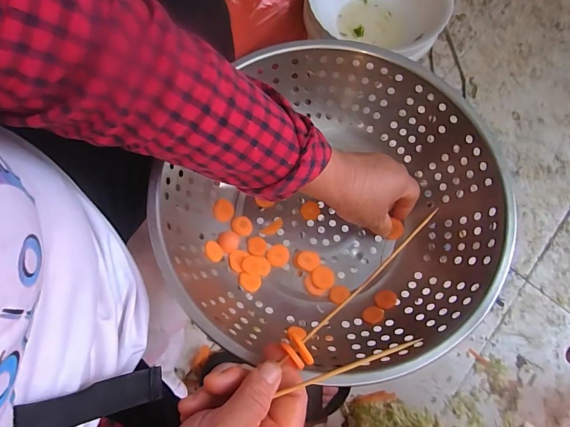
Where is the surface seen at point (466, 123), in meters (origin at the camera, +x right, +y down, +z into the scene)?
(0.187, -0.093, 0.362)

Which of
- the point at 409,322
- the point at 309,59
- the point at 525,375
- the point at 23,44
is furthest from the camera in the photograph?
the point at 525,375

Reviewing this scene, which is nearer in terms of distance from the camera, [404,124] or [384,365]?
[384,365]

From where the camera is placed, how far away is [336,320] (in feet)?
1.216

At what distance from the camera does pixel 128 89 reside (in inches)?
8.07

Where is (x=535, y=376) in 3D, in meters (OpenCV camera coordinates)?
(0.456, 0.298, 0.640)

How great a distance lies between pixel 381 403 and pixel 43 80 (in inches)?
26.45

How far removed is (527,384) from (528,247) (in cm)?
26.1

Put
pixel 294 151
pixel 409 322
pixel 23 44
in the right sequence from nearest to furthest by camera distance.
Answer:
pixel 23 44 → pixel 294 151 → pixel 409 322

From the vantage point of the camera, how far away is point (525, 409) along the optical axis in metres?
0.619

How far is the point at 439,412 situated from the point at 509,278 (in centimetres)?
29.7

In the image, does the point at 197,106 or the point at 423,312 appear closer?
the point at 197,106

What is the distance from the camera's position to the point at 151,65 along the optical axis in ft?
0.677

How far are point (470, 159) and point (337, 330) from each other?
224 millimetres

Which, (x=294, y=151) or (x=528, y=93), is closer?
(x=294, y=151)

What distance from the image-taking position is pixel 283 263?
398 mm

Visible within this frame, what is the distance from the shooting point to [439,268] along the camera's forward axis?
371 mm

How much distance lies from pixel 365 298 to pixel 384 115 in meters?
0.216

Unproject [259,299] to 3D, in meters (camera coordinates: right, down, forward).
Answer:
(-0.028, 0.092, 0.377)

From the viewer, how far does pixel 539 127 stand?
31.54 inches

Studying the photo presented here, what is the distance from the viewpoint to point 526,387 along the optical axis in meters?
0.634

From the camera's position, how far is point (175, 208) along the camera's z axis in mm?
352

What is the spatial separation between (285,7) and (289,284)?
520 mm
